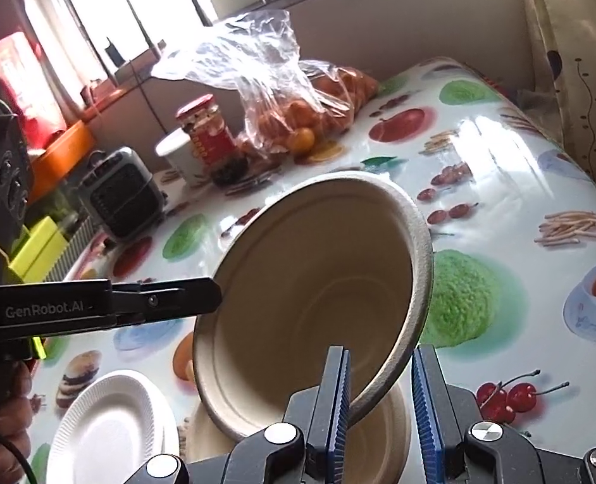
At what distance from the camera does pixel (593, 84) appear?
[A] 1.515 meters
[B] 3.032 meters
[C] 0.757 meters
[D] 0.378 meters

D

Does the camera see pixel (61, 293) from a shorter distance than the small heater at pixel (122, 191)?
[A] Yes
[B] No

A

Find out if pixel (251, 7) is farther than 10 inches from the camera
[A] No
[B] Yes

B

